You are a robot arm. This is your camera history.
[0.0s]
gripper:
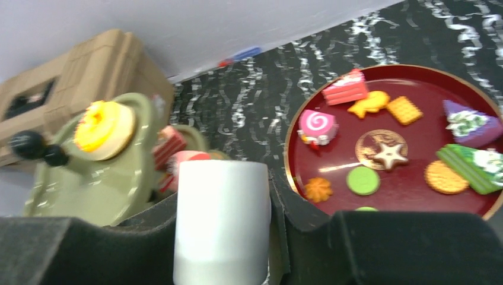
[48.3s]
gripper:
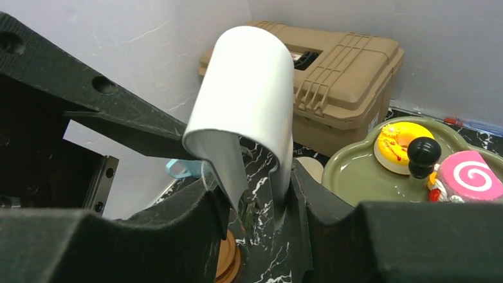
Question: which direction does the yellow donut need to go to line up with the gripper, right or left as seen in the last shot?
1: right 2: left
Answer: 2: left

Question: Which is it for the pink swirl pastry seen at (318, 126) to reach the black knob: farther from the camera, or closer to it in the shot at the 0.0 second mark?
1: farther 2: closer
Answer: 2: closer

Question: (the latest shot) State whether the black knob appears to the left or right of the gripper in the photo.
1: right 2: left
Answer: 1: right

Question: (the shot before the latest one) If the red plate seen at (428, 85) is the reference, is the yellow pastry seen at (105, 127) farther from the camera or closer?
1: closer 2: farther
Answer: 1: closer

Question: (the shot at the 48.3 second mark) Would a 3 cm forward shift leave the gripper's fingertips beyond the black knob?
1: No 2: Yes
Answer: 1: No

